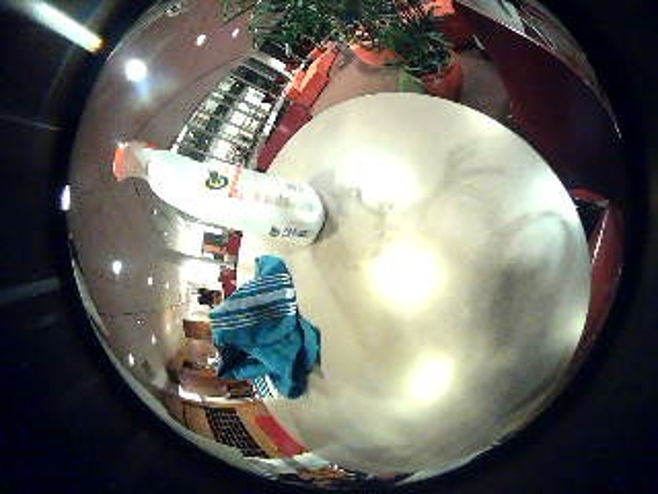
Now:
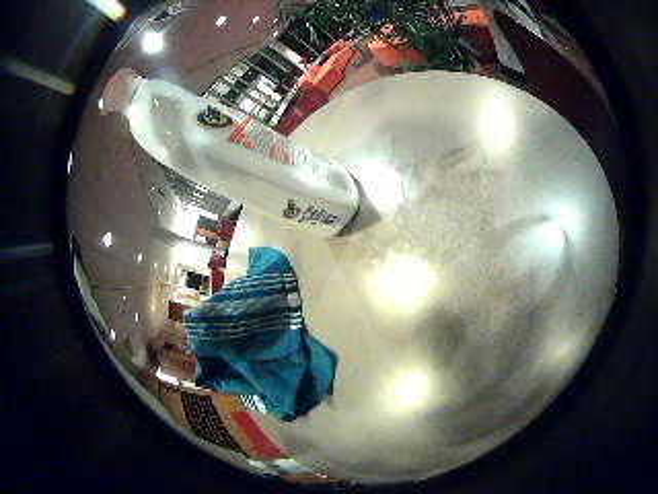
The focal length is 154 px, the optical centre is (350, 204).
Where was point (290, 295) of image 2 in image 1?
[287, 289]
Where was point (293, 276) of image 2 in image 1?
[288, 276]
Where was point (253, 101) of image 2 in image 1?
[243, 114]
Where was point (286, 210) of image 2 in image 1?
[271, 232]
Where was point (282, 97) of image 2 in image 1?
[272, 106]
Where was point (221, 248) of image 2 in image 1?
[229, 262]
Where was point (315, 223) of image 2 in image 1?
[293, 237]
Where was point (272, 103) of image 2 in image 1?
[262, 113]
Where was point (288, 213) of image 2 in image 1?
[273, 233]
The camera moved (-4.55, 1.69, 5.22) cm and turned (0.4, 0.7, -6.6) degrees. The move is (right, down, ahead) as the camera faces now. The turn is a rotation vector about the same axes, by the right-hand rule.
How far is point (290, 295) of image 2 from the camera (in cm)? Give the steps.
Match in image 1: (287, 289)
Lens distortion: too large to triangulate
Depth: about 15.3 cm
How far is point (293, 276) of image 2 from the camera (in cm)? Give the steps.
Match in image 1: (288, 276)
Lens distortion: too large to triangulate
Depth: about 17.2 cm
